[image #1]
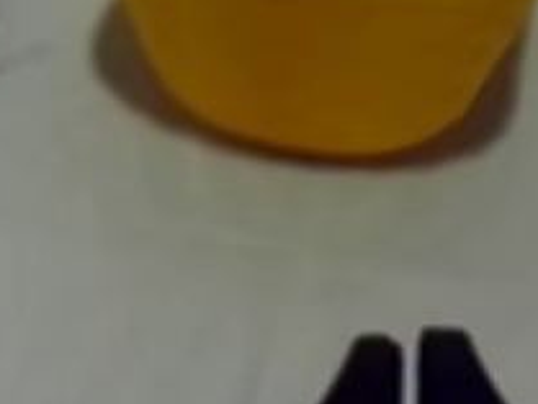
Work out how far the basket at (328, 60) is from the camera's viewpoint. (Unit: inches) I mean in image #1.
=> 13.7
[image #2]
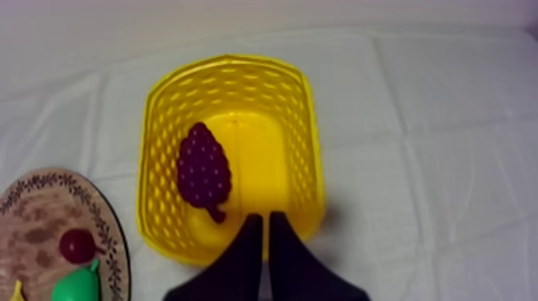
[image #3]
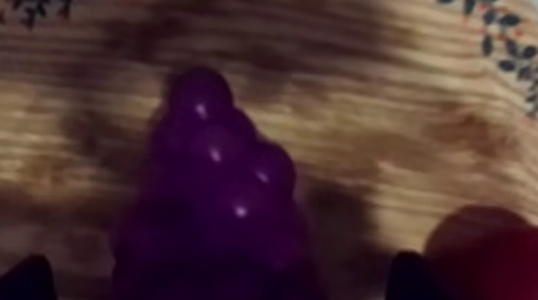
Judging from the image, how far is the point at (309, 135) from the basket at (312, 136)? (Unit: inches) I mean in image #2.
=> 0.8
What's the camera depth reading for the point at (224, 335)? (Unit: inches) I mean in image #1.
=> 13.8
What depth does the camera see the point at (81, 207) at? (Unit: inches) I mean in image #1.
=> 15.1
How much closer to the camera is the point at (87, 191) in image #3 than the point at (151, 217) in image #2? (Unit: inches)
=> 4.9
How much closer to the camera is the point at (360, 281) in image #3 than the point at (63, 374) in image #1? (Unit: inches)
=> 6.4
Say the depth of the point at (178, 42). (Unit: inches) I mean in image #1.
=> 14.4
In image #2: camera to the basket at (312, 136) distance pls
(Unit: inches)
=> 11.8
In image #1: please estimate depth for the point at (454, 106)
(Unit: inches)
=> 15.1
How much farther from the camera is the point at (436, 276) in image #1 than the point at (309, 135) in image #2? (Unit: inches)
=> 1.9
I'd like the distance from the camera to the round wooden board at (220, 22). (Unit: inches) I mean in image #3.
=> 6.7
